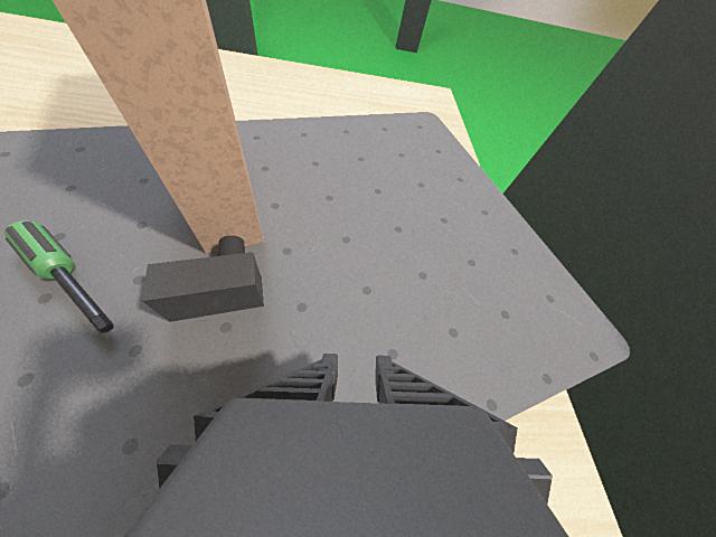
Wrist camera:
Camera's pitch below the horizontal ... 57 degrees
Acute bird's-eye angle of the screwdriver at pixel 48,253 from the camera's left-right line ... 39 degrees
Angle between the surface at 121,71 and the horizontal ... 90 degrees
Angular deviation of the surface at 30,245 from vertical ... 83 degrees
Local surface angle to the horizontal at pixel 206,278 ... 0 degrees
